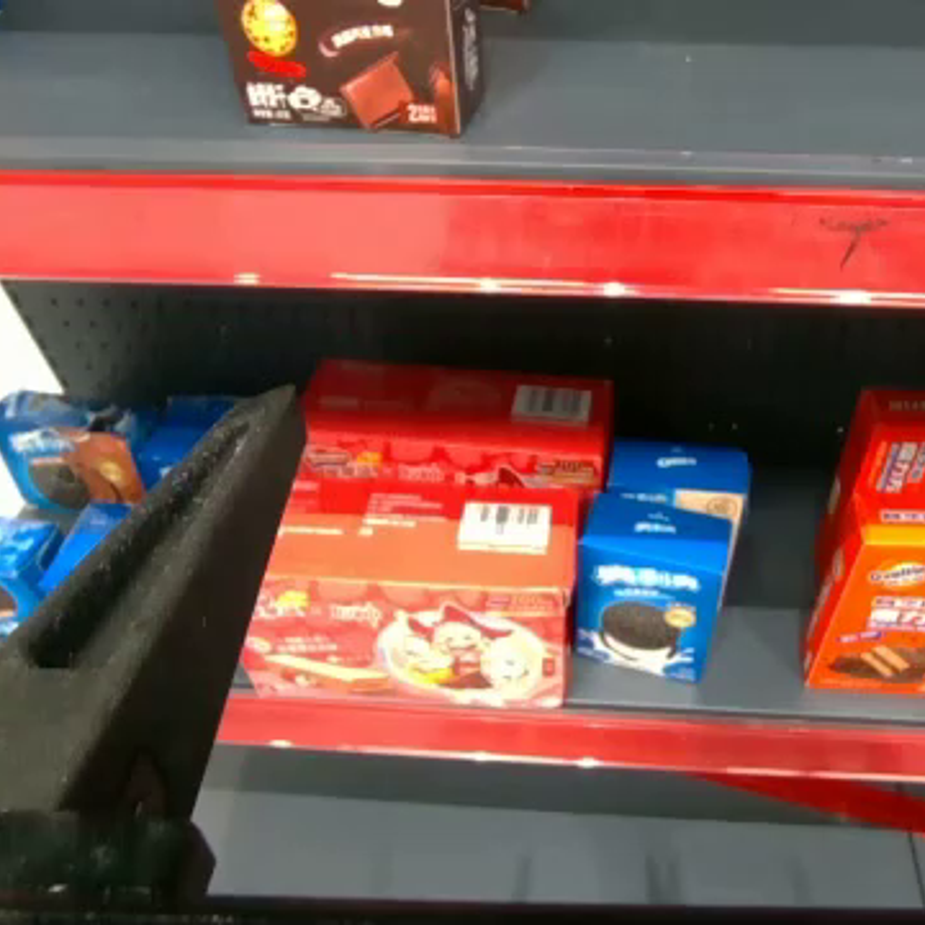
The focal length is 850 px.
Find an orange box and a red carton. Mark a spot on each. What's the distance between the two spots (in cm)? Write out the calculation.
Orange box: pixel (908, 605), depth ≈ 52.9 cm
Red carton: pixel (412, 607), depth ≈ 51.7 cm
Difference in the image plane ≈ 30.6 cm
Depth difference = 52.9 − 51.7 = 1.2 cm
Straight-line distance = √(difference in the image plane² + depth difference²) = √(30.6² + 1.2²) = 30.6 cm
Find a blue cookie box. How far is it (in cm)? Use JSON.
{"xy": [651, 543], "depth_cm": 53.5}
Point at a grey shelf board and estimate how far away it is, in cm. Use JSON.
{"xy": [913, 93], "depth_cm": 34.6}
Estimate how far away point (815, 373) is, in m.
0.747
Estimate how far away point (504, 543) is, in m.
0.517
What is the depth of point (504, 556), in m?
0.511
